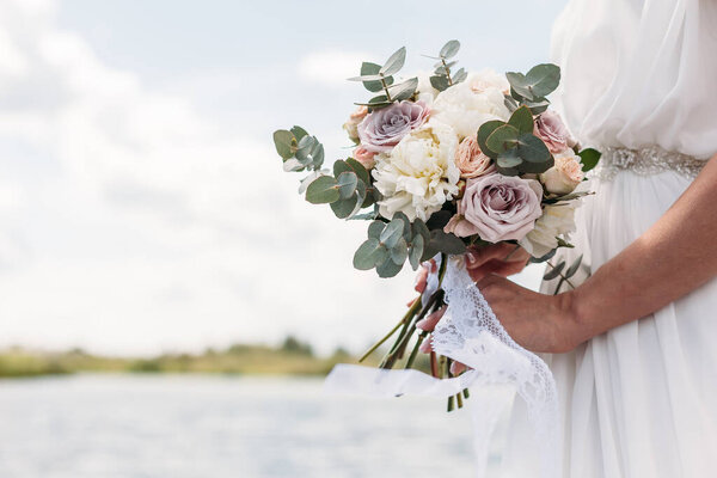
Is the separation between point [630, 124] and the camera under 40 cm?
No
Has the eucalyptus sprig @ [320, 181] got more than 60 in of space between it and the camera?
No
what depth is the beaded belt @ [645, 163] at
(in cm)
105 cm
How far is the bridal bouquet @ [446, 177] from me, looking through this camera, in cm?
94 cm
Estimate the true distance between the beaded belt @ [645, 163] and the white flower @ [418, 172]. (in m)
0.25 m
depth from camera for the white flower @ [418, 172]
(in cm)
93 cm
